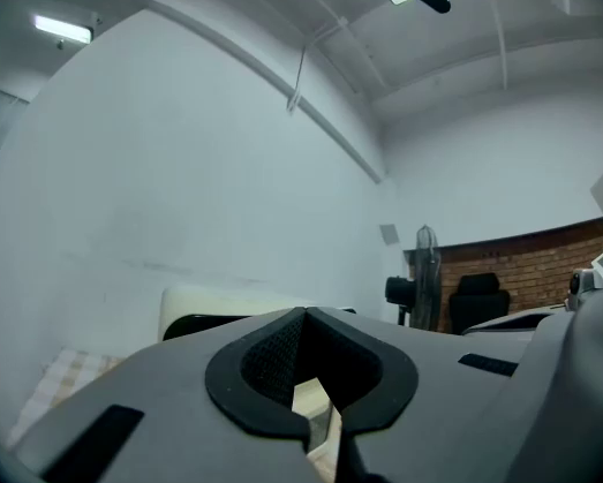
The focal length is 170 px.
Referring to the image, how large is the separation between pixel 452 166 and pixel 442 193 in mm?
303

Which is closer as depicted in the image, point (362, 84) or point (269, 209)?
point (269, 209)

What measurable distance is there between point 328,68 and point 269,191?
4.939 ft

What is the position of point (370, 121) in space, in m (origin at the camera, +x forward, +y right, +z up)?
(1.659, 0.815, 1.377)

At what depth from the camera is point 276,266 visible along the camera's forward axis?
75.0cm

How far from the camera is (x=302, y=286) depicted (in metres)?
0.849

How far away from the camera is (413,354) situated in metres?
0.058

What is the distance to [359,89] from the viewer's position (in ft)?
4.962

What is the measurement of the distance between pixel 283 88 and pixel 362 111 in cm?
119.3

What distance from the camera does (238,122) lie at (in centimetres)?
63.1

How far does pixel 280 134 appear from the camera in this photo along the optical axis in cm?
80.2

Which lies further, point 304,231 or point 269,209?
point 304,231

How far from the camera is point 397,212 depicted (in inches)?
64.03

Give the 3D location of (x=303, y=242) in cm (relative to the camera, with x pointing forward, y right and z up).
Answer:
(87.5, 1.2, -0.6)

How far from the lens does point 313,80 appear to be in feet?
3.204

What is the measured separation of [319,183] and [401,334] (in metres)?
1.007

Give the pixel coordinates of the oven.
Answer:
(200,315)
